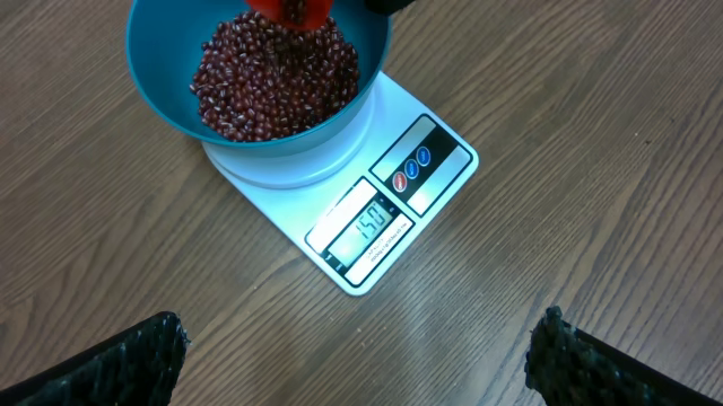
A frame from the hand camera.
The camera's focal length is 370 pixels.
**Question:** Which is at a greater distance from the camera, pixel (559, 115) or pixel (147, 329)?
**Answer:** pixel (559, 115)

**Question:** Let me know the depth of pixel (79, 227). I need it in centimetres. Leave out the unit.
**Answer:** 30.4

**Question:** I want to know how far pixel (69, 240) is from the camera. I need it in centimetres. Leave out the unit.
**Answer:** 30.1

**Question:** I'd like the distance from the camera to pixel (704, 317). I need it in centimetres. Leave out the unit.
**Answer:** 27.4

